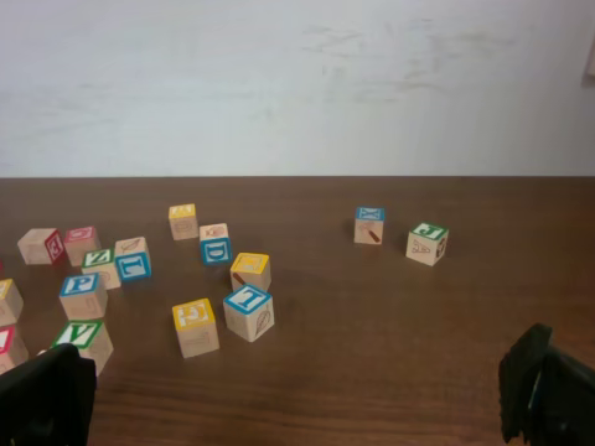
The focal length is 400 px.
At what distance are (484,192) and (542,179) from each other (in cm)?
10.6

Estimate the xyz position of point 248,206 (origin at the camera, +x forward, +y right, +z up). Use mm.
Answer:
(553, -68, 23)

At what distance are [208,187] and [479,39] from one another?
1.381 feet

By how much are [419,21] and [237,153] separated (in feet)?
1.018

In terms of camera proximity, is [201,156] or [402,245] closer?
[402,245]

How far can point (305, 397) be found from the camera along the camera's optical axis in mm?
291

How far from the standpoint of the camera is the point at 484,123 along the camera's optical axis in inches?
22.81

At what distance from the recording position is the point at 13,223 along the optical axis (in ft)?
1.725

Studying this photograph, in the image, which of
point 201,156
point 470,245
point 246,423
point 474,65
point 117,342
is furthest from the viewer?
point 201,156

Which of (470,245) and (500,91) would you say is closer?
(470,245)

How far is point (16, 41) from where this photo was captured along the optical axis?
559mm

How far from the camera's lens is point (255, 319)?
32.9cm

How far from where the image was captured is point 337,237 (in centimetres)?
47.9

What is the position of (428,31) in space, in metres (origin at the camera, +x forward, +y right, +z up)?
(0.524, 0.168, 0.248)

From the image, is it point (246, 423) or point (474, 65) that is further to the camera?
point (474, 65)

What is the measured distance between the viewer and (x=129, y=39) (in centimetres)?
55.0

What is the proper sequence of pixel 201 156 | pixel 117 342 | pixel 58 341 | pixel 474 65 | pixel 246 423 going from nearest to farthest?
pixel 246 423 → pixel 58 341 → pixel 117 342 → pixel 474 65 → pixel 201 156

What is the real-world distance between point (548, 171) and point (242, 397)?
55.8 centimetres

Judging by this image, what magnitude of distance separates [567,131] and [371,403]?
1.656ft

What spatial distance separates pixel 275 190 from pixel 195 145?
15.0cm

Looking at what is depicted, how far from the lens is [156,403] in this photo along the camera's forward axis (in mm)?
286

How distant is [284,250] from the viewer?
455 millimetres

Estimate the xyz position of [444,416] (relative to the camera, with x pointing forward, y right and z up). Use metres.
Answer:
(0.277, 0.099, -0.132)
